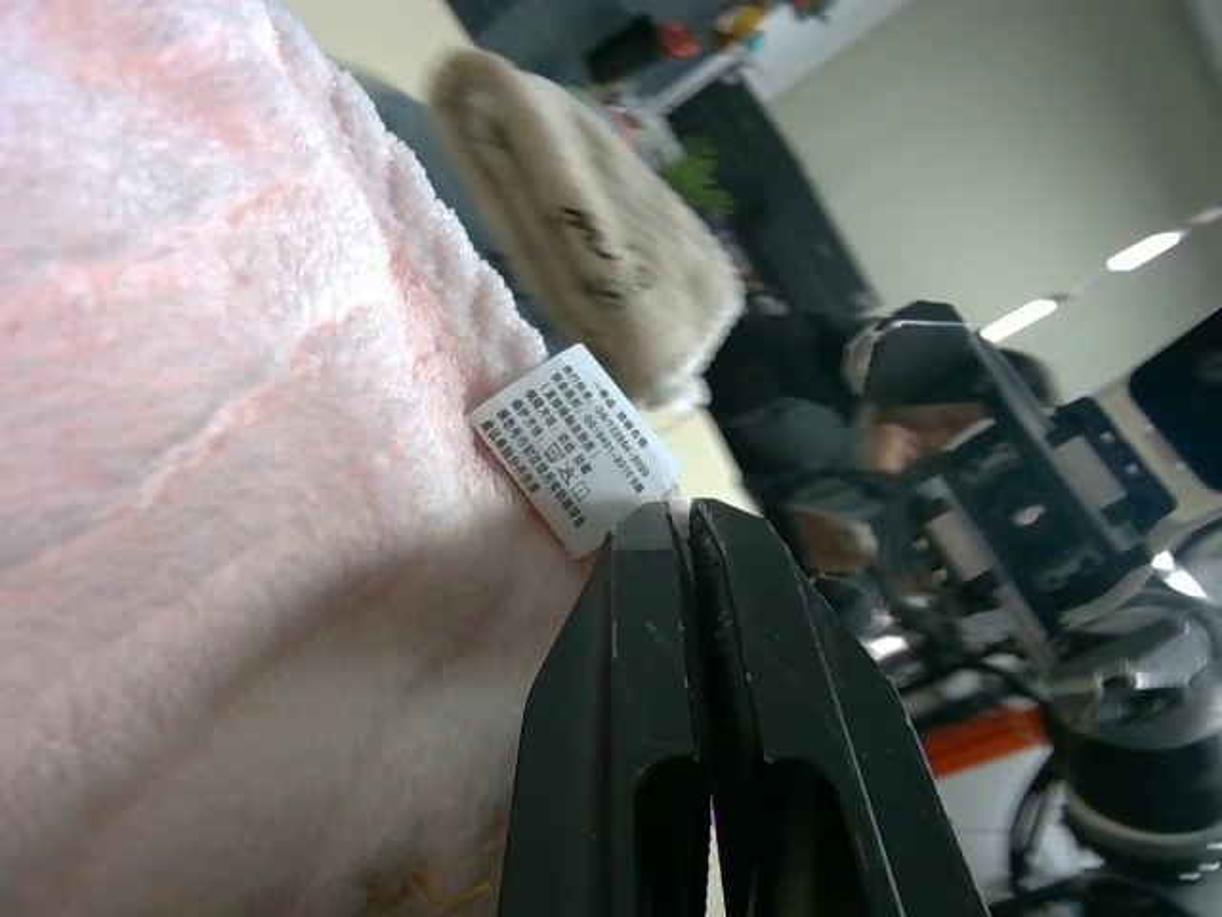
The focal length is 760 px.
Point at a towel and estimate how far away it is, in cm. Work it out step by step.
Pixel: (613, 256)
Edge pixels: (435, 80), (710, 356)
Size in pixels = sqrt((710 - 435)**2 + (356 - 80)**2) = 390 px
Real size ~ 15.7 cm
Depth = focal length * real size / size in pixels = 760 * 15.7 / 390 = 30.6 cm
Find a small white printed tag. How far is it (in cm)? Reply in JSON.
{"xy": [575, 444], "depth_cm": 10.8}
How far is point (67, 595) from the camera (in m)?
0.061
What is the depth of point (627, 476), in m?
0.111
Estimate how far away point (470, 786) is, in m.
0.079
